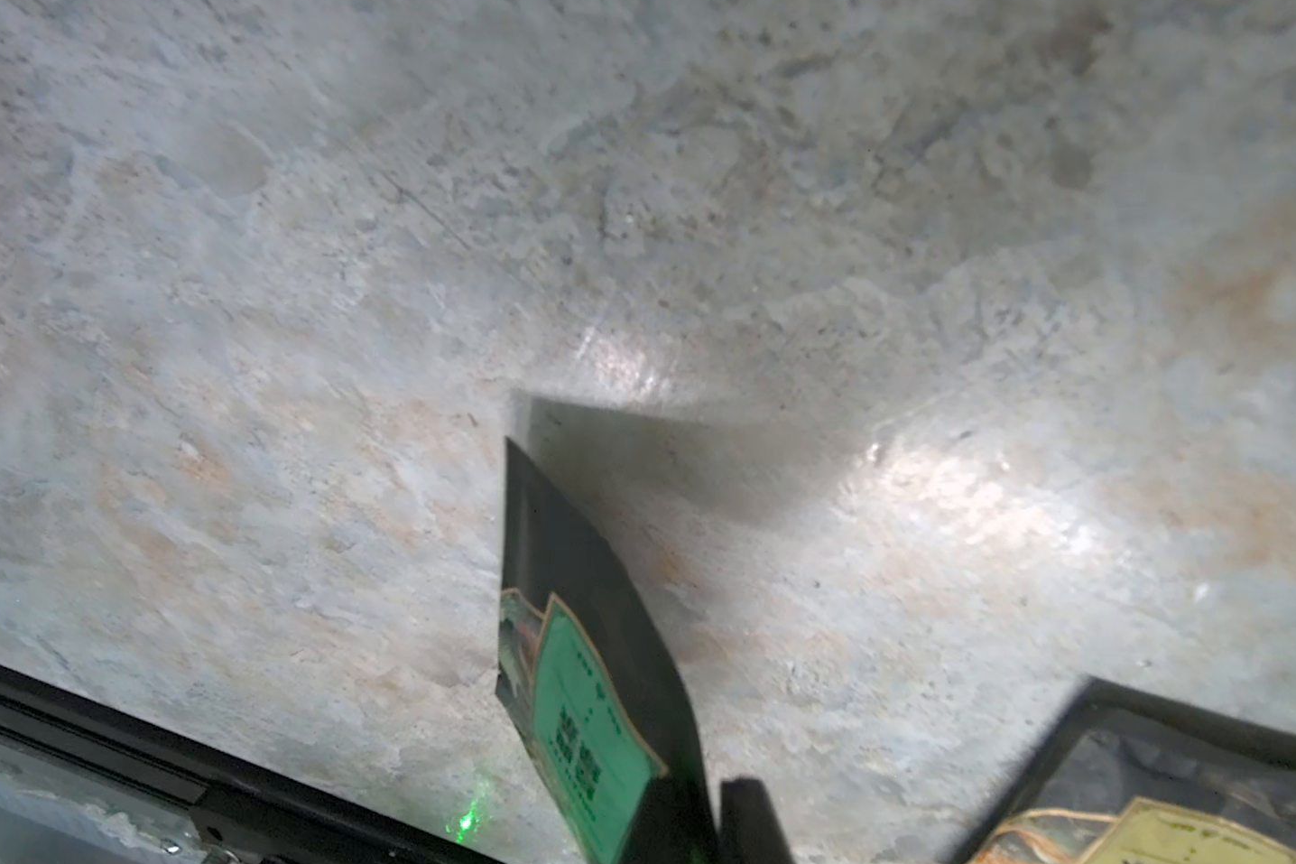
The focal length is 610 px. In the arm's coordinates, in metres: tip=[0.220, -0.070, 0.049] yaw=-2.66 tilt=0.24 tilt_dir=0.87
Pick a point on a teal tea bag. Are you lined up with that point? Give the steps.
Teal tea bag: pixel (588, 720)
Spot straight below the gripper: (747, 606)
Offset right in the image ≈ -0.022 m
Offset up in the image ≈ 0.003 m
Image right, in the arm's axes = (cos(yaw), sin(yaw)) = (cos(-2.66), sin(-2.66)) = (-0.886, -0.463)
Image up, in the arm's axes = (-sin(yaw), cos(yaw)) = (0.463, -0.886)
Move = offset right · image right + offset up · image up = -0.022 · (-0.886, -0.463) + 0.003 · (0.463, -0.886) = (0.021, 0.008) m
Target = tip + move = (0.220, -0.070) + (0.021, 0.008) = (0.241, -0.062) m
Length of the move = √(0.021² + 0.008²) = 0.022 m
Lined up (within 0.02 m)? 0.022 ≥ 0.02, so no
